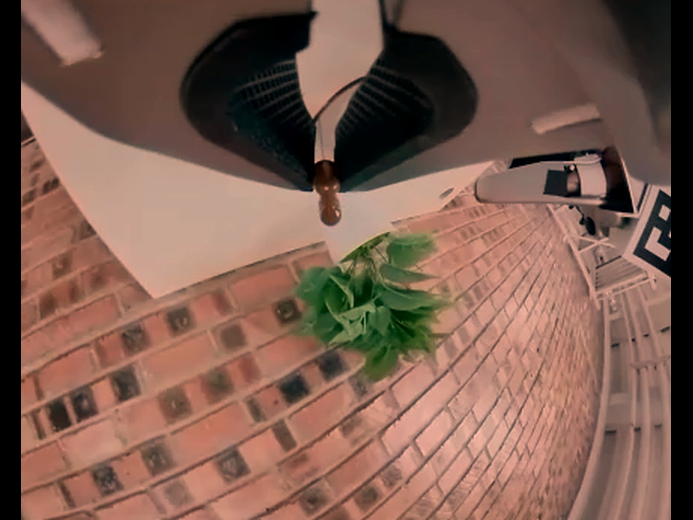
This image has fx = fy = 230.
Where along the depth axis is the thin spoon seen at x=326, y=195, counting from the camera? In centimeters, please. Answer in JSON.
{"result_cm": 11.0}
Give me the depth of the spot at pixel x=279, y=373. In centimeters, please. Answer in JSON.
{"result_cm": 31.9}
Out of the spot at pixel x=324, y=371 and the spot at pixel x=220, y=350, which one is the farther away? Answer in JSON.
{"result": "spot at pixel x=324, y=371"}
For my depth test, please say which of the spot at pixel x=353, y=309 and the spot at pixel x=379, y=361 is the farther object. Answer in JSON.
{"result": "spot at pixel x=379, y=361"}
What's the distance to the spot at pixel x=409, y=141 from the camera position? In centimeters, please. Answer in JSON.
{"result_cm": 7.0}
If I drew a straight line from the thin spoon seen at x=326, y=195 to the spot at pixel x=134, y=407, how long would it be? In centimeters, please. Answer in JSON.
{"result_cm": 38.1}
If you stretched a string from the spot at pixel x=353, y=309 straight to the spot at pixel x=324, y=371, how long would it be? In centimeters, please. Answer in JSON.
{"result_cm": 16.6}
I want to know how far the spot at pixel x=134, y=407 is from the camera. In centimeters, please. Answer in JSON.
{"result_cm": 20.0}
